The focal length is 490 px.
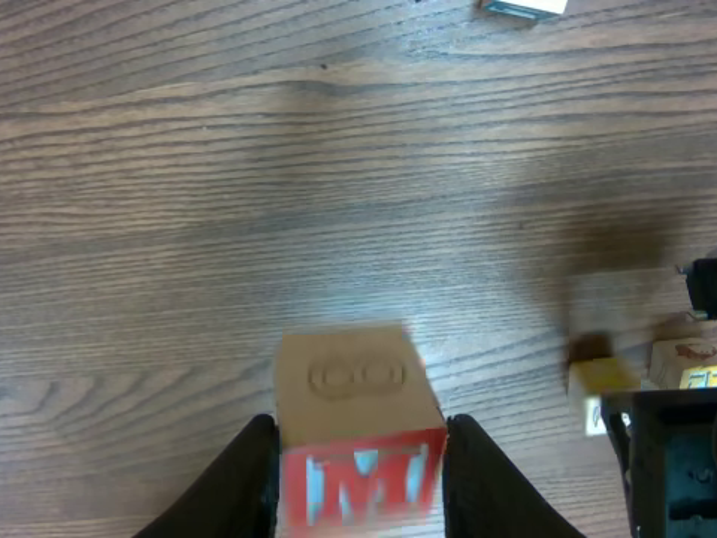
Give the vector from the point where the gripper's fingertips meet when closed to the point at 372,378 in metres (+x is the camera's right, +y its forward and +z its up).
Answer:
(0.005, 0.009, 0.010)

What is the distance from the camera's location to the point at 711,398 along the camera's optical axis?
0.610 ft

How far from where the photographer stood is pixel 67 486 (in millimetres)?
345

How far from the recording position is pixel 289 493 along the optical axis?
3.46 inches

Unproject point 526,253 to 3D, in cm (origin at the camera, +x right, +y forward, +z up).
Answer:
(9.5, 27.6, 0.9)

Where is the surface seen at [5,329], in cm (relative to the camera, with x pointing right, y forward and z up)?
(-21.9, 29.7, -3.8)

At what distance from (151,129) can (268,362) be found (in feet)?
0.494

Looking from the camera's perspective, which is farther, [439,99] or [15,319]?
[15,319]

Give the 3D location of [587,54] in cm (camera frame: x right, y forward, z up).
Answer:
(11.2, 23.6, 10.5)

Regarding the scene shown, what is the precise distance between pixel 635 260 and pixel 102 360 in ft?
1.076

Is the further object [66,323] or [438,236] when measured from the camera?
[66,323]

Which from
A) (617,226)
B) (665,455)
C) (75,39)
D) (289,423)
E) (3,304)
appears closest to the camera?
(289,423)

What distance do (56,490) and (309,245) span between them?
0.269m

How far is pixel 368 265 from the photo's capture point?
0.279m

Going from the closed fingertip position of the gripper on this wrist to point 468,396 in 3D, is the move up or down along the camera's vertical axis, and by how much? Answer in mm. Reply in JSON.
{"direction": "down", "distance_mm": 48}

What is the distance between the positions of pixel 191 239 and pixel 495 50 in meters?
0.188

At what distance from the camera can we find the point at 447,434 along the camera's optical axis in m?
0.090

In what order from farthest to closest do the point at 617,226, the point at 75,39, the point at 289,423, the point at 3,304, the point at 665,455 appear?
the point at 3,304, the point at 617,226, the point at 75,39, the point at 665,455, the point at 289,423

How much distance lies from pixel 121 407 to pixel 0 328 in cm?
8.8

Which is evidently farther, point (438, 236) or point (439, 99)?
point (438, 236)

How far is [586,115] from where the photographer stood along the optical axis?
24.7cm

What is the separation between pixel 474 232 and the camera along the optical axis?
0.271 meters

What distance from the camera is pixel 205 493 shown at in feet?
0.211

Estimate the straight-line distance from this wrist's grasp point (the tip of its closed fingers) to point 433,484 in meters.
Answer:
0.018

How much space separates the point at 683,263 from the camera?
0.909 feet

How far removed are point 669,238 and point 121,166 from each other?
30.4cm

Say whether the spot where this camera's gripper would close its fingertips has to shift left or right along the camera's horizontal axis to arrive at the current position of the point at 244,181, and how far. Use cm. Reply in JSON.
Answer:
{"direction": "left", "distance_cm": 6.0}
